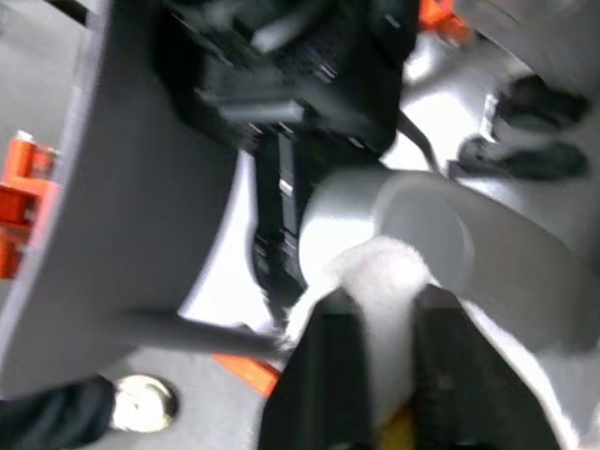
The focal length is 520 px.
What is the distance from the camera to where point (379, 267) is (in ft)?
0.31

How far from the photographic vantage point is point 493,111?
77.1 centimetres

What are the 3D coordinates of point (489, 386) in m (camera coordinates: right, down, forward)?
(0.026, 0.022, 0.069)

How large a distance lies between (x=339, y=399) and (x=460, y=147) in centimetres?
78.2

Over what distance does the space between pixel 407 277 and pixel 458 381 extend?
2.8 centimetres

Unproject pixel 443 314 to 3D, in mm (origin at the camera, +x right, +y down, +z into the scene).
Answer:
(23, 15, 82)

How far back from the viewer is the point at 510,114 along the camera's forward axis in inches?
28.61

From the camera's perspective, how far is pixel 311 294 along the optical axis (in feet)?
0.31

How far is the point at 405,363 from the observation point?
0.09 m

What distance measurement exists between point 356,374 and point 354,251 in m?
0.03

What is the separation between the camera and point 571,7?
0.41 m

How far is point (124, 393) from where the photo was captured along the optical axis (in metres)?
1.03

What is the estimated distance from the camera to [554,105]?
66.7cm

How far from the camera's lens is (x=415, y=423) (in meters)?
0.08

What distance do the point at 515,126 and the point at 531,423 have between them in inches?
29.78

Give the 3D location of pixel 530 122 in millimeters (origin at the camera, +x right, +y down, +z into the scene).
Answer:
(327, -146, 723)
